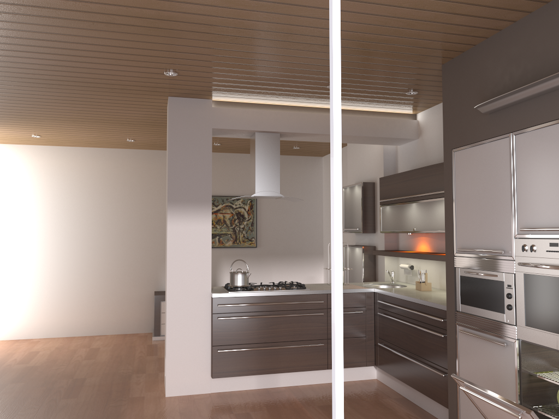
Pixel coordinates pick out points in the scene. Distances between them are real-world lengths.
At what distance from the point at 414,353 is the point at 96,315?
15.5 feet

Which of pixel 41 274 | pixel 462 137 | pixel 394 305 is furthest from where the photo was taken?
pixel 41 274

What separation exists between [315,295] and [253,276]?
302cm

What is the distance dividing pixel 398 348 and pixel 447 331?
86cm

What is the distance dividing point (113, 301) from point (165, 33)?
4948mm

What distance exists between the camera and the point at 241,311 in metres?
4.42

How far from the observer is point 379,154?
5.59 meters

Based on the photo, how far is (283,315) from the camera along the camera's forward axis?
4483 mm

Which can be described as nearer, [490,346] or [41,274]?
[490,346]

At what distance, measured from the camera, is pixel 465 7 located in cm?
270

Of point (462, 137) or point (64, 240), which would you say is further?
point (64, 240)

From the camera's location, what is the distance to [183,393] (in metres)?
4.33

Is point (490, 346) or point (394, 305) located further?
point (394, 305)

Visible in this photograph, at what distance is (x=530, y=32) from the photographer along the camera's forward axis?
9.08 feet

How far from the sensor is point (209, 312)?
4.43m

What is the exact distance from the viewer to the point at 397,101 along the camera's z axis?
15.1 ft

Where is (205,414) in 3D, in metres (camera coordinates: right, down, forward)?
(-0.59, 1.64, 3.88)

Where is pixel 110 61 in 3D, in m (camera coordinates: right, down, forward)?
(-1.23, -1.08, 3.52)

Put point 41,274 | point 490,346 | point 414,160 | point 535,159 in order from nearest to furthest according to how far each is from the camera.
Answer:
point 535,159
point 490,346
point 414,160
point 41,274

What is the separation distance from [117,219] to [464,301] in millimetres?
5225

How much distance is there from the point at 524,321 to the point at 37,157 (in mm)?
6442

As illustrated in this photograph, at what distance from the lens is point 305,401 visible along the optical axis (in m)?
4.17

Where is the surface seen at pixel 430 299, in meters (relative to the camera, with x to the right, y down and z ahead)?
(1.23, 0.73, 3.94)
